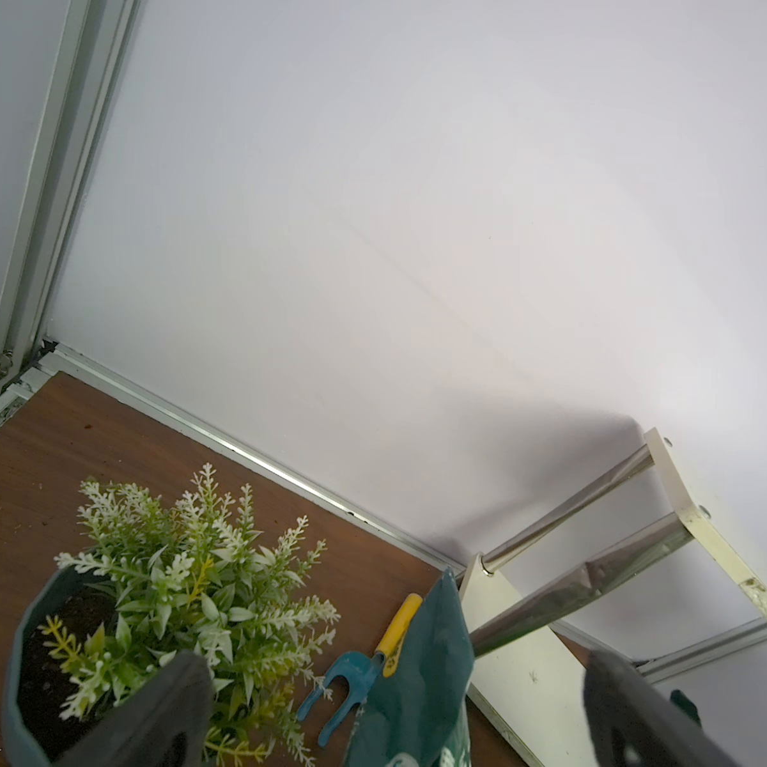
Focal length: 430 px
hand move to the blue hand fork at (354, 670) = left 3.5 cm, down 32.6 cm, forward 21.0 cm
end effector advance needed to reach the potted plant at (175, 598) = 8.3 cm
hand lateral shift for the potted plant at (175, 598) = left 10.3 cm
